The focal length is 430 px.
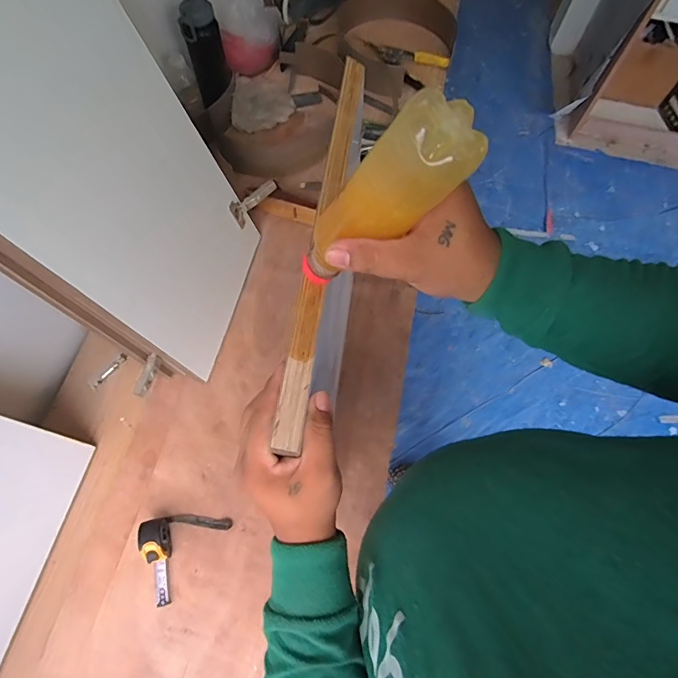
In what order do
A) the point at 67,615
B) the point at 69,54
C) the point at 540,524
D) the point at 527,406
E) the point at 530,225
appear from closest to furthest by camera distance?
the point at 540,524, the point at 69,54, the point at 67,615, the point at 527,406, the point at 530,225

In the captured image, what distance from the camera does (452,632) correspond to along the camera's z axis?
0.236 m

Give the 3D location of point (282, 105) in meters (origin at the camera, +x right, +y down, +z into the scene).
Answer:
(-0.142, -0.589, 1.088)

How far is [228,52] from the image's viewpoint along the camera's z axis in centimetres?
106.0

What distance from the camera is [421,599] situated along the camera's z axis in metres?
0.272

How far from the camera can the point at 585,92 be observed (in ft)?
5.477

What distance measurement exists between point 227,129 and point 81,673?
1.088 meters

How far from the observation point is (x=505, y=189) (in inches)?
68.43

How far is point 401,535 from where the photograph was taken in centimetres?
33.5

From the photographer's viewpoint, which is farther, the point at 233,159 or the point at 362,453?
the point at 233,159

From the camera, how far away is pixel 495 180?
1.744 m

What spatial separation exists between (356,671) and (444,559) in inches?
4.80

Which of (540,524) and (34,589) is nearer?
(540,524)

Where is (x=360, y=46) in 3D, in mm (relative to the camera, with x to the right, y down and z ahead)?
(54, -739, 1089)

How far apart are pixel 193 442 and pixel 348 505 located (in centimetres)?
29.4

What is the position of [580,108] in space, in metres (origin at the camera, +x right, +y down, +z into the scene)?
(0.978, -0.937, 1.745)

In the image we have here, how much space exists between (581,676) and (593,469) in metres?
0.107

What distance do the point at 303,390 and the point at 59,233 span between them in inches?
15.05

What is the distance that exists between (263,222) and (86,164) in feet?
1.430

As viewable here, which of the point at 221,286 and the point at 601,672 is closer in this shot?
the point at 601,672

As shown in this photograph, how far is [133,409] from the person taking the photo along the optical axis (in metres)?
0.783

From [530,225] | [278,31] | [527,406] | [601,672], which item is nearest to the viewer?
[601,672]

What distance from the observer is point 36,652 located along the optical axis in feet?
2.059
